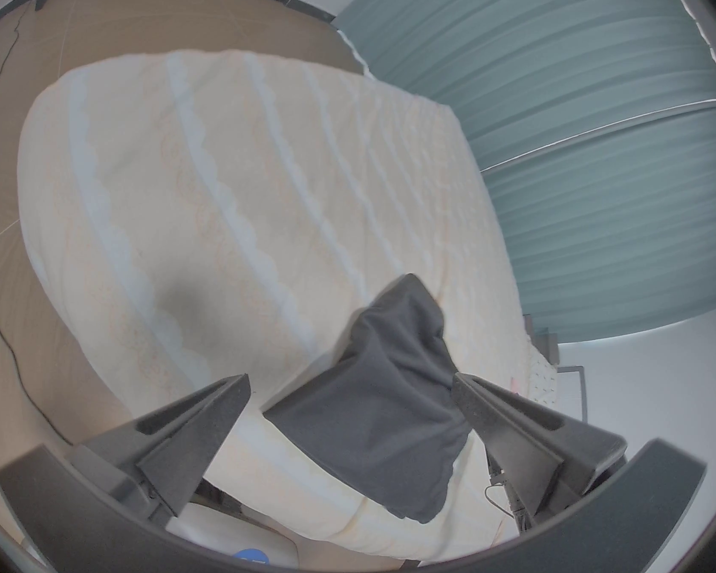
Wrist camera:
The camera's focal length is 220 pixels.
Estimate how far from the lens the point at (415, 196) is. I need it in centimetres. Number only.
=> 33.9
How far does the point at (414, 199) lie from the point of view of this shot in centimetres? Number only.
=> 33.2
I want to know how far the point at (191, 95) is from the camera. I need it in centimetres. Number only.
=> 10.3
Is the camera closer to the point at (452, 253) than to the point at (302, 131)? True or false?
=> False
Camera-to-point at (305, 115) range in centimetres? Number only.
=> 18.6
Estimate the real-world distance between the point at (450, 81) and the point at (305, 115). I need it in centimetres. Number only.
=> 162.6
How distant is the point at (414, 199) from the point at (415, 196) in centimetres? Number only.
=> 1.1
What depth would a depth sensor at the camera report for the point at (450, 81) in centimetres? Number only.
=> 106.0
